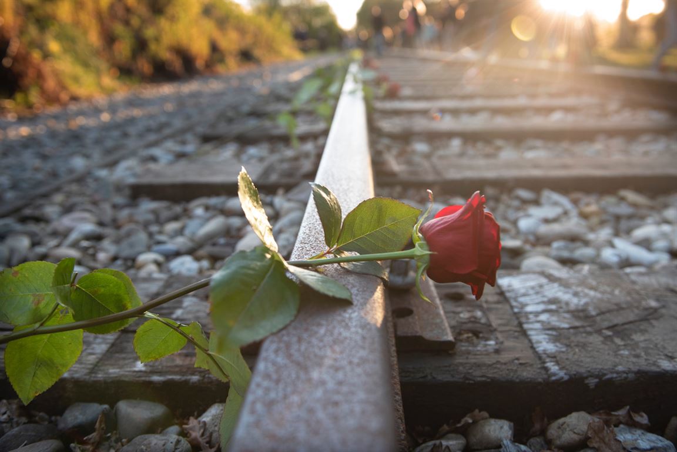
* **the green leaf located at (252,296) observed depth:** 14.2 inches.
* **the green leaf located at (252,296) grasp width:** 2.0 inches.
* **the rose bud est. width:** 1.7 inches.
* **depth of the gray stone located at (141,417):** 20.9 inches.
* **dist the gray stone located at (141,417) to the green leaf located at (252,296):** 9.3 inches.
* **the gray stone located at (141,417) aperture needed:** 1.9 inches.
* **the rose bud depth:** 16.0 inches.
